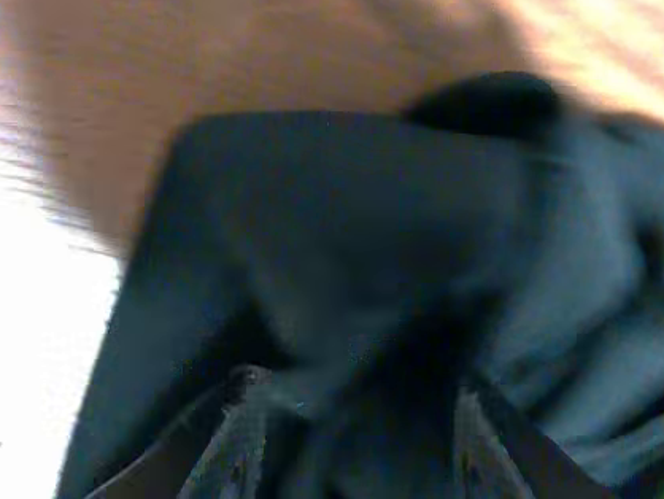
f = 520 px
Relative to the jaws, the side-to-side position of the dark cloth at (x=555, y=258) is 68mm right.
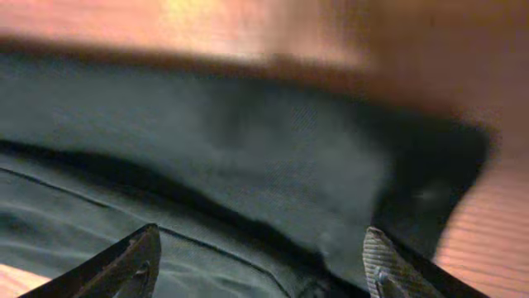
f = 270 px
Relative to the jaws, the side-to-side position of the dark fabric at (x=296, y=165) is 15mm right.
